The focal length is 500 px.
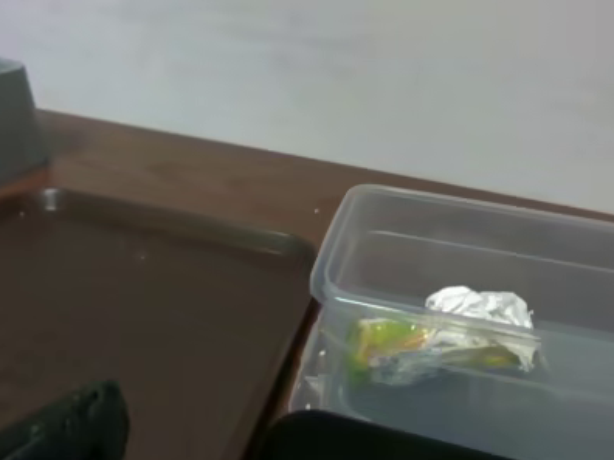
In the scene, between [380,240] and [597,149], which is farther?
[597,149]

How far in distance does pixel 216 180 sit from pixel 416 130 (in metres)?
0.237

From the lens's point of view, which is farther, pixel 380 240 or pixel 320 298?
pixel 380 240

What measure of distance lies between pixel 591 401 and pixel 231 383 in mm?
208

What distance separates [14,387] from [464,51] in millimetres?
494

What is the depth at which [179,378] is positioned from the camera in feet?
1.042

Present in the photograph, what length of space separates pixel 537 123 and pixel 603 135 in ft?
0.242

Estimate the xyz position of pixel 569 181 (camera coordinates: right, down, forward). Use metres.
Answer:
(0.308, -0.057, 0.558)

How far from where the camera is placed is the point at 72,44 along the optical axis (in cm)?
66.7

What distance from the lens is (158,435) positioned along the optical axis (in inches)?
11.10

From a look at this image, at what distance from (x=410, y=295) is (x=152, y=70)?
461 millimetres

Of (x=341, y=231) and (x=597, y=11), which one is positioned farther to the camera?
(x=597, y=11)

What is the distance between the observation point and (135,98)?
676 mm

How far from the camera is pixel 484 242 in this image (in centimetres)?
33.3

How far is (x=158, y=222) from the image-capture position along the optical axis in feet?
1.549

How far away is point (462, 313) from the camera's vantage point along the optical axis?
1.024 ft

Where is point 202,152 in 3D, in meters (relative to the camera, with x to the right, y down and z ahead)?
(-0.125, -0.094, 0.630)

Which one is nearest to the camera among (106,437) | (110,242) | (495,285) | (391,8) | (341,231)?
(106,437)

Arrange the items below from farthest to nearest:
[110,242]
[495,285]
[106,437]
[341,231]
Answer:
[110,242]
[495,285]
[341,231]
[106,437]

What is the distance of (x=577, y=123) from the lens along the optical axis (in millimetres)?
526

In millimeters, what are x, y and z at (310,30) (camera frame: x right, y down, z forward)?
(6, -224, 569)

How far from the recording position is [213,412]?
296mm

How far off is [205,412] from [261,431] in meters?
0.035
